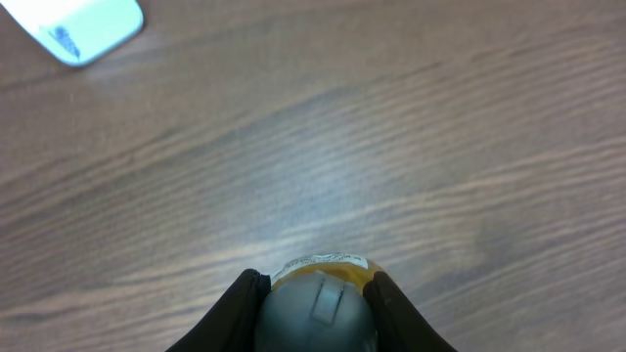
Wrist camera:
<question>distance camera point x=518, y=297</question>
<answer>about 10.1 inches</answer>
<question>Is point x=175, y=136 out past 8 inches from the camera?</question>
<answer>yes</answer>
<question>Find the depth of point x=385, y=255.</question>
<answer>about 10.4 inches</answer>
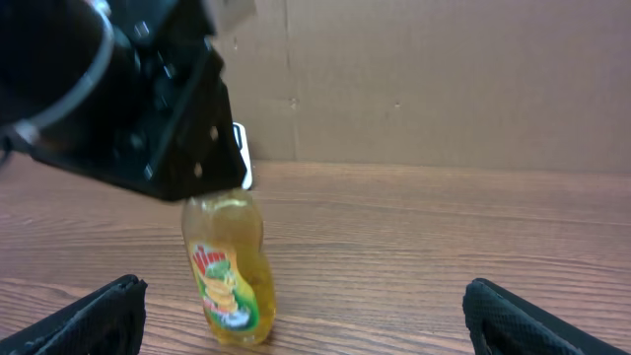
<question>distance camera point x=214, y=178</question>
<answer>about 7.1 inches</answer>
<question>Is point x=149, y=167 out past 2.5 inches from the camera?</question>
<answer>yes</answer>
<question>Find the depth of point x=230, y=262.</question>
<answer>about 8.6 inches</answer>
